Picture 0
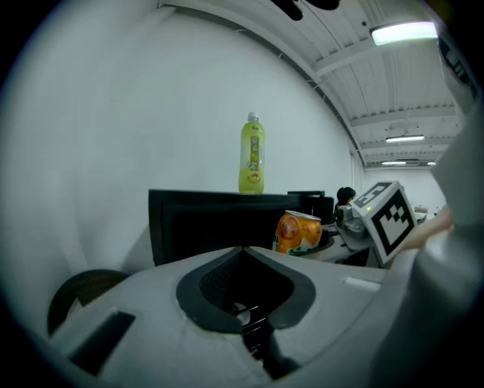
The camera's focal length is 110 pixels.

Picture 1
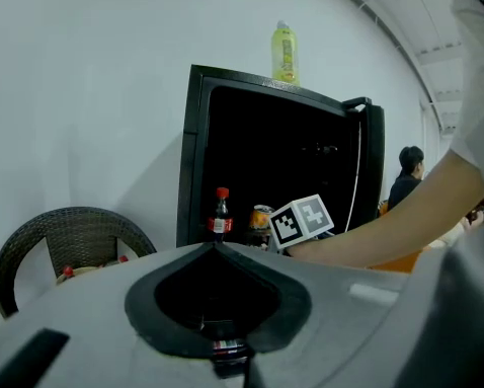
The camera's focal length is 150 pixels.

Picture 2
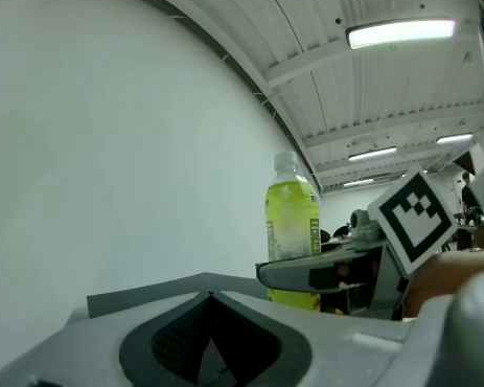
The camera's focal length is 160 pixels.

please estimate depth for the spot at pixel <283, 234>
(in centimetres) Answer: 16.0 centimeters.
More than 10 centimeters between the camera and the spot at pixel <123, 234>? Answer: Yes.
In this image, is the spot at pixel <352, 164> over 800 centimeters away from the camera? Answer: No.
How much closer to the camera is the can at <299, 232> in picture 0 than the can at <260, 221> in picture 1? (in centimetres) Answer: 25.2 centimeters.
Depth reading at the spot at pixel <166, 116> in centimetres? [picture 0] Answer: 43.6 centimeters.
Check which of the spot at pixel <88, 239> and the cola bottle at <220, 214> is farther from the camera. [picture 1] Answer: The spot at pixel <88, 239>.
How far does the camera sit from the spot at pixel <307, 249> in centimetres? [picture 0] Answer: 12.1 centimeters.
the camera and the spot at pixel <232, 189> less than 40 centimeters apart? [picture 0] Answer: No.
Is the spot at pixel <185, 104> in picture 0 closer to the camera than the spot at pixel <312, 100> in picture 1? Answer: No.
